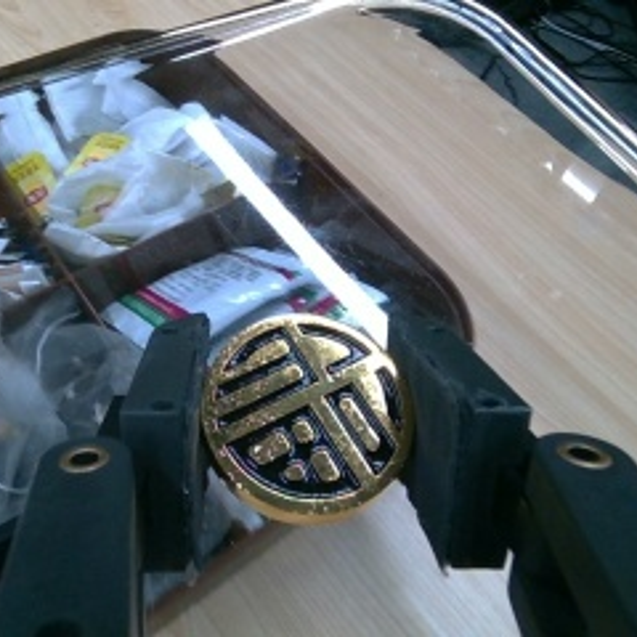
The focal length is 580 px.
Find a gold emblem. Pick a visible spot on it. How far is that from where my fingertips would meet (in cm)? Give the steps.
Where the fingertips would meet: at (294, 352), depth ≈ 11.2 cm
Gold emblem: at (306, 410), depth ≈ 9.1 cm
Forward = object depth − fingertip depth = 9.1 − 11.2 = -2.1 cm
Right of the fingertips ≈ 0.0 cm
Down from the fingertips ≈ 0.8 cm
Total distance = √(forward² + right² + down²) = √((-2.1)² + 0.0² + 0.8²) = 2.2 cm
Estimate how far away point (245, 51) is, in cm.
41.4
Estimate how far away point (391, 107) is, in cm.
39.5
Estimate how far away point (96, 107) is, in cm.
30.3
